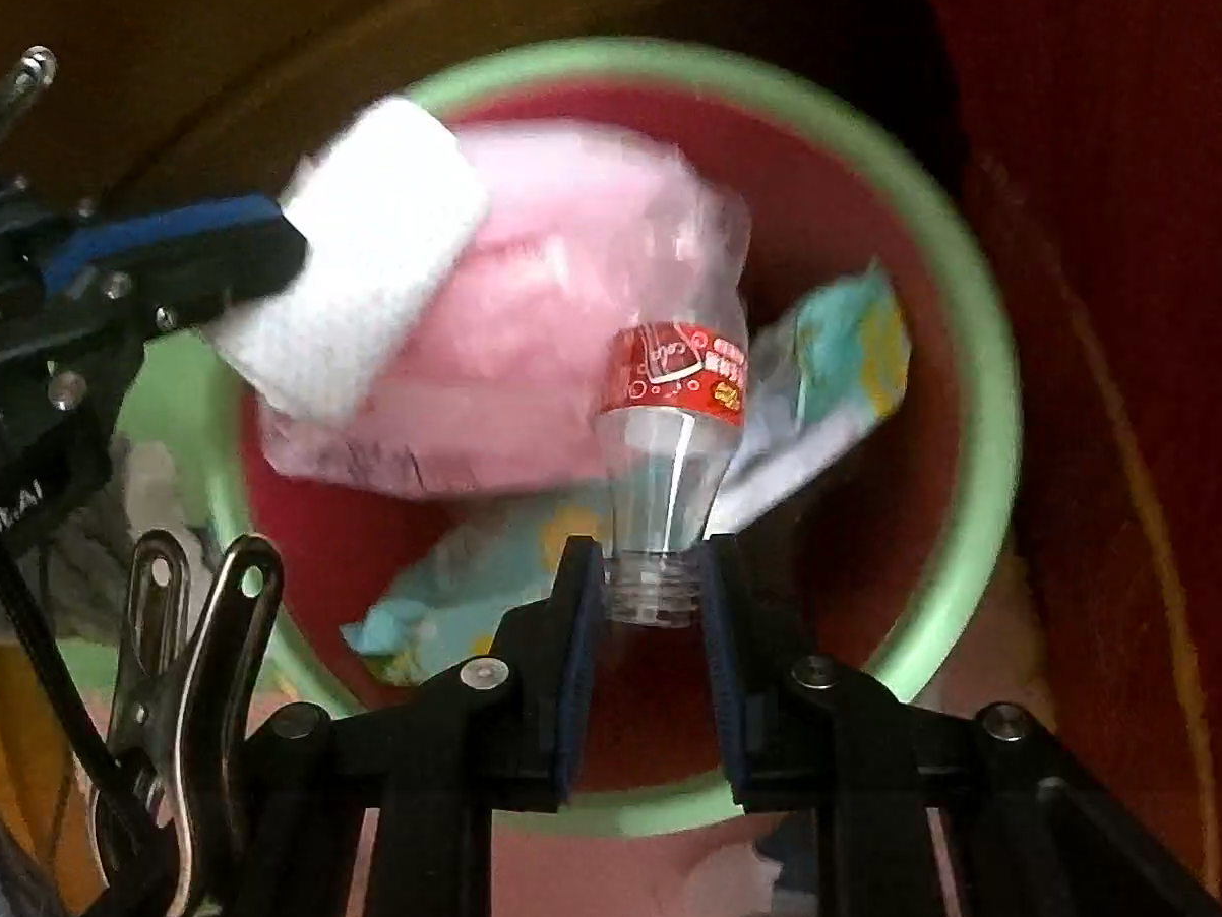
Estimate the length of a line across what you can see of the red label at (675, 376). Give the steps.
True size ≈ 1.8 cm
Edge pixels: (672, 406), (682, 322)
Size in the image = √((682 − 672)² + (406 − 322)²) = 85 px
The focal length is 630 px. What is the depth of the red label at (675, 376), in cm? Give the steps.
Distance from the camera = focal length × true size / size in the image = 630 × 1.8 / 85 = 13.3 cm
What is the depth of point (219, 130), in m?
0.177
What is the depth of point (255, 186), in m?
0.210
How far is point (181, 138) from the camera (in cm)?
17.0
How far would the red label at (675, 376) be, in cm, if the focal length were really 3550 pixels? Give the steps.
Distance from the camera = focal length × true size / size in the image = 3550 × 1.8 / 85 = 75.2 cm
